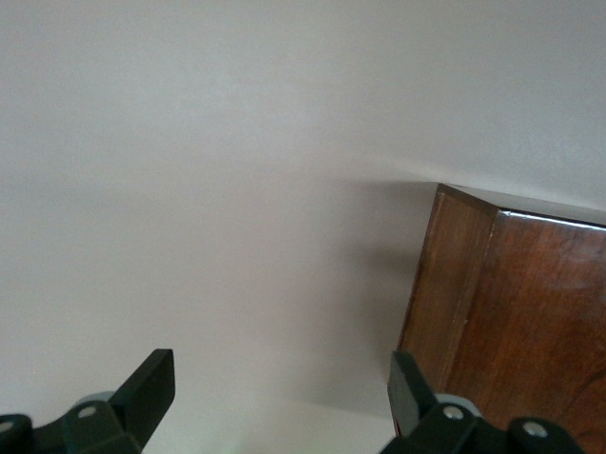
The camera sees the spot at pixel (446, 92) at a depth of 50.2cm.
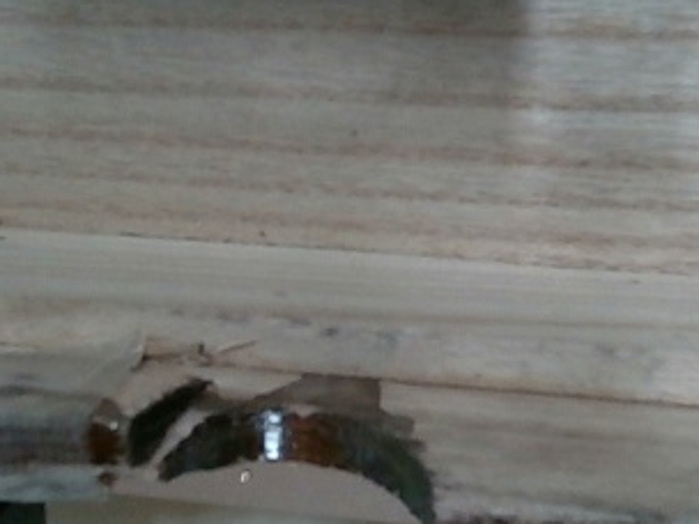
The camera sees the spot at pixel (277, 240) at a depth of 17.8cm.
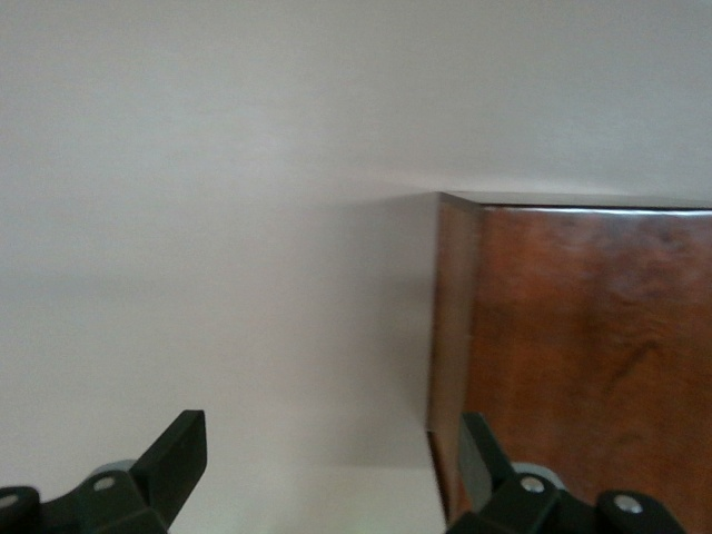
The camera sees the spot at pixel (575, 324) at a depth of 36.2cm.
